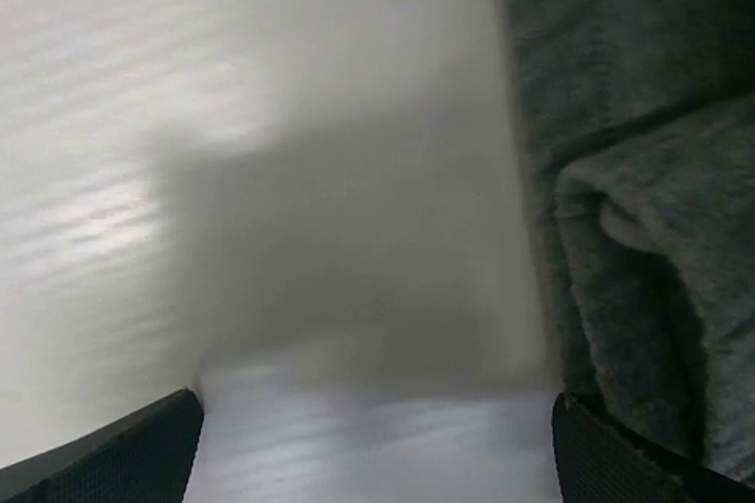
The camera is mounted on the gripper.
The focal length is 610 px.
Query: How far away from the fingertips is the grey folds @ (693, 267) (millimeters)? A rough figure will do.
Result: roughly 77 millimetres
